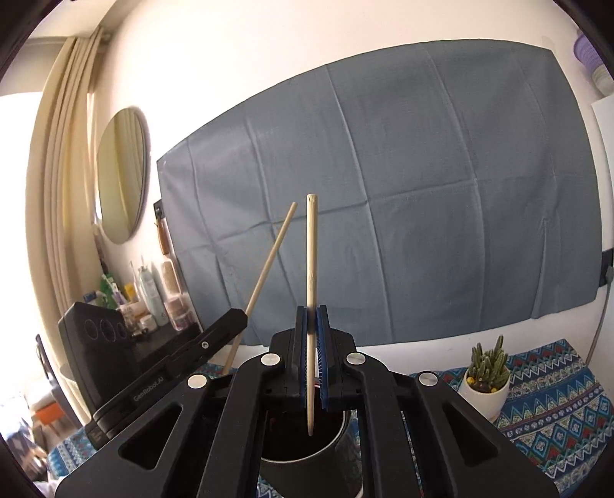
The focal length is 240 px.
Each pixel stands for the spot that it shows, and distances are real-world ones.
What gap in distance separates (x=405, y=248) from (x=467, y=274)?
13.6 cm

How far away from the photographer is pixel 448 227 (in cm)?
36.4

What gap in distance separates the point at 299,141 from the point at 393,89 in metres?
0.21

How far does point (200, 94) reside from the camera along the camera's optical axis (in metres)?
0.49

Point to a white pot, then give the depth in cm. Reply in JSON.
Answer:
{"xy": [486, 379], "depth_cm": 20.3}

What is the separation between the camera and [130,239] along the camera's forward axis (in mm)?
761

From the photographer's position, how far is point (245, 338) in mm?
623

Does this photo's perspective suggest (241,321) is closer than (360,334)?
Yes

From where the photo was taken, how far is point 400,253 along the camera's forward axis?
0.41 m

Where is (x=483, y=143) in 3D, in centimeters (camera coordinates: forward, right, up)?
(29.8, 31.6, 19.9)

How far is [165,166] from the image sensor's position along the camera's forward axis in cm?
58.9

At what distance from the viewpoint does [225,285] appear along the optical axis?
1.959 feet

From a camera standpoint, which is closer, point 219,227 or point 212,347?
point 212,347

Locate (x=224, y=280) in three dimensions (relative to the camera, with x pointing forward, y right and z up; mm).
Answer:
(596, -216, -69)

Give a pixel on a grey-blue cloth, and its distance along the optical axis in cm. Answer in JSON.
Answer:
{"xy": [384, 192], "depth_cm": 39.5}

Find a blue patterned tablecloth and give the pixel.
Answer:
[557, 402]

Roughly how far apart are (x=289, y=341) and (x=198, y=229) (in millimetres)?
577

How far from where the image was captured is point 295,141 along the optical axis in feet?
1.42

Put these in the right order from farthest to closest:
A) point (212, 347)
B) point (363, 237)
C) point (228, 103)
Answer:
1. point (228, 103)
2. point (363, 237)
3. point (212, 347)

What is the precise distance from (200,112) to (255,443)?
26.75 inches
